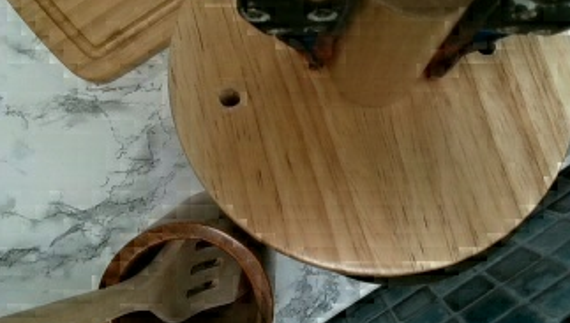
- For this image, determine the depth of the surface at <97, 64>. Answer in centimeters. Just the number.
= 39.2
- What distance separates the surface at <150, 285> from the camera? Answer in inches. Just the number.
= 11.3
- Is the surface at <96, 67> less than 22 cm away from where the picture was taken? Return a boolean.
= false
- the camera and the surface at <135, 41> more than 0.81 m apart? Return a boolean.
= false
